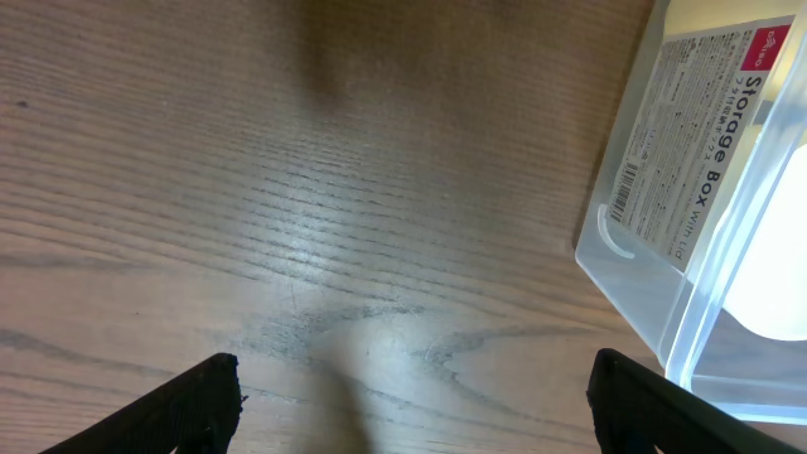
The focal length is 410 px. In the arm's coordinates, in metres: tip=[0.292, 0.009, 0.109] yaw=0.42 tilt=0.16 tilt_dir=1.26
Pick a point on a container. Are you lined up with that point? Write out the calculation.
Container: pixel (694, 241)
Going straight down, the gripper lands at: (379, 214)
Error right in the picture ≈ 0.104 m
Error up in the picture ≈ 0.014 m (as if seen from straight overhead; perspective puts the point's pixel below the landing spot)
Picture right, in the arm's axes = (cos(yaw), sin(yaw)) = (cos(0.42), sin(0.42)) = (0.913, 0.408)
Picture up, in the arm's axes = (-sin(yaw), cos(yaw)) = (-0.408, 0.913)
Move = error right × picture right + error up × picture up = 0.104 × (0.913, 0.408) + 0.014 × (-0.408, 0.913) = (0.089, 0.055) m
Target = tip + move = (0.292, 0.009) + (0.089, 0.055) = (0.381, 0.064) m
Distance to move = √(0.089² + 0.055²) = 0.105 m
Lined up (within 0.02 m)? 0.105 ≥ 0.02, so no
